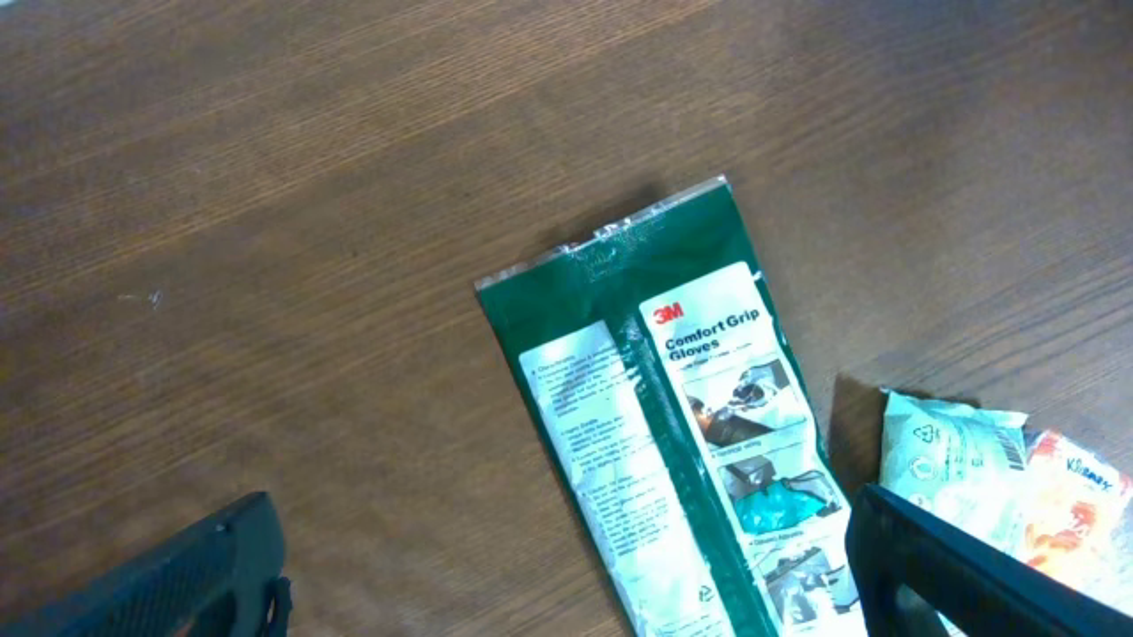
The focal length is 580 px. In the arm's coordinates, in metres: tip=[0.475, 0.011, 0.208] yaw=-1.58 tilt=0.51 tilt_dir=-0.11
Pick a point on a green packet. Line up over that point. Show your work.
Green packet: at (634, 324)
Going straight down, the gripper lands at: (542, 403)
Error right in the image ~ 0.048 m
Error up in the image ~ 0.042 m
Image right, in the arm's axes = (cos(yaw), sin(yaw)) = (cos(-1.58), sin(-1.58)) = (-0.009, -1.000)
Image up, in the arm's axes = (-sin(yaw), cos(yaw)) = (1.000, -0.009)
Move = error right * image right + error up * image up = 0.048 * (-0.009, -1.000) + 0.042 * (1.000, -0.009) = (0.042, -0.048) m
New position = tip + move = (0.475, 0.011) + (0.042, -0.048) = (0.517, -0.037) m
Length of the move = sqrt(0.042**2 + (-0.048)**2) = 0.064 m
Lined up before moving (within 0.02 m)? 0.064 >= 0.02, so no
